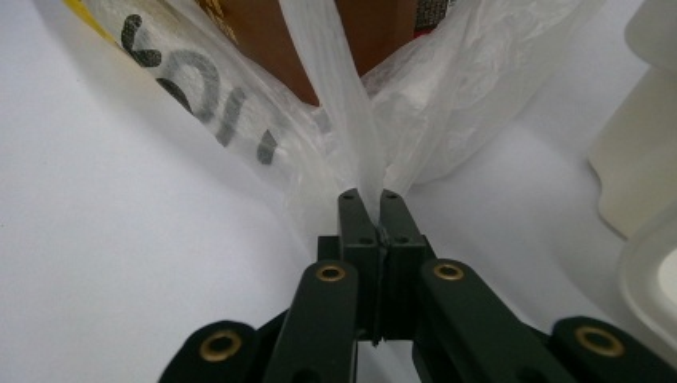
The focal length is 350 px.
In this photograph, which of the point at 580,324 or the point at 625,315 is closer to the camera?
the point at 580,324

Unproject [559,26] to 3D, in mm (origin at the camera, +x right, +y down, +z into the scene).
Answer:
(94, -70, 146)

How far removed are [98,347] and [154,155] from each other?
0.07m

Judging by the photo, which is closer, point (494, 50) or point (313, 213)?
point (313, 213)

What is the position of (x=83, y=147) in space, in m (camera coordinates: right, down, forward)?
(-0.105, -0.018, 0.143)

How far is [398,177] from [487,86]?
0.174 ft

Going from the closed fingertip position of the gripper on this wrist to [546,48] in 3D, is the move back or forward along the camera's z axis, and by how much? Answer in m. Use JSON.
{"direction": "forward", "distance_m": 0.026}

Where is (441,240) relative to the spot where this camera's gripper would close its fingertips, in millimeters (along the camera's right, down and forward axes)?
(25, 9, 0)

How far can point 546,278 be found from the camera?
10.5cm

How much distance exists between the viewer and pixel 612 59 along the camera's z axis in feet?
0.48

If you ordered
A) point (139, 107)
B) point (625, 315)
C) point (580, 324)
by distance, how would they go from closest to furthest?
point (580, 324) < point (625, 315) < point (139, 107)

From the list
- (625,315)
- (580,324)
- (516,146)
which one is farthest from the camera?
(516,146)

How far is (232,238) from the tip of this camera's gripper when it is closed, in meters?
0.05

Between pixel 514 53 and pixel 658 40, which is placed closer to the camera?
pixel 658 40

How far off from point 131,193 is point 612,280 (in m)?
0.16

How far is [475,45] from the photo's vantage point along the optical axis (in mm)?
129

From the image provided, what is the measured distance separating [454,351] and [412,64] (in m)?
0.10

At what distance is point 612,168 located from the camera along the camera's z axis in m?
0.11

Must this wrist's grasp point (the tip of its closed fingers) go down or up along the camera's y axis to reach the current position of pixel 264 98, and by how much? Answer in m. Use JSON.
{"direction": "up", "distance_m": 0.041}

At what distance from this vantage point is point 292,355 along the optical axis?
1.92 inches

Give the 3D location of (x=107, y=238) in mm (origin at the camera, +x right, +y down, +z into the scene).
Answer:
(-81, 17, 122)

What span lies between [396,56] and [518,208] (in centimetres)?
6.7

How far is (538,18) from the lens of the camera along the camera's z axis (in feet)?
0.47

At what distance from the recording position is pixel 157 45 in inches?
5.22

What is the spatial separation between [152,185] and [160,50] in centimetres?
5.2

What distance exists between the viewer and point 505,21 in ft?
0.44

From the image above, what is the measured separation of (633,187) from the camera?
9.6cm
